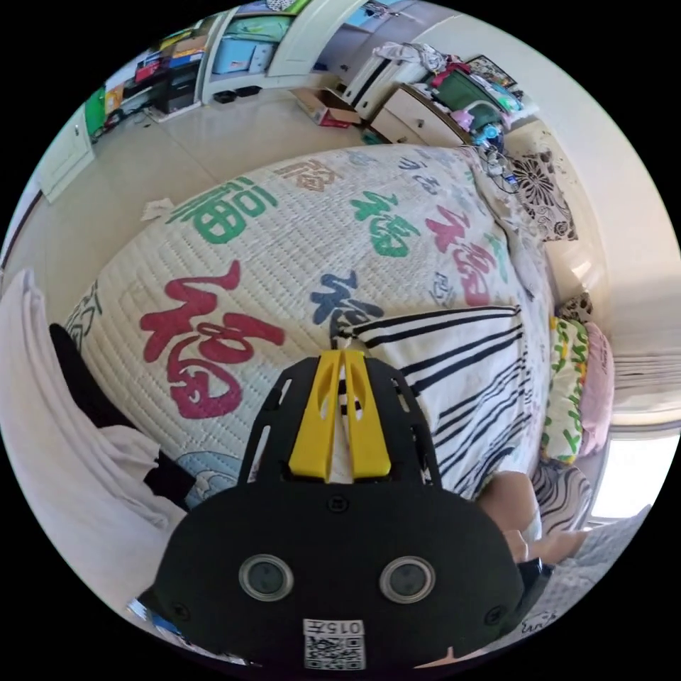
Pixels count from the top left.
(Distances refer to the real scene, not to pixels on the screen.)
Estimate the distance that separates the spot at pixel (198, 479) and the spot at pixel (273, 279). 18.2 cm
Tell me the distance between the camera and the spot at pixel (198, 479). 11.6 cm
Which has the larger depth value, the spot at pixel (287, 287) or the spot at pixel (387, 304)? The spot at pixel (387, 304)
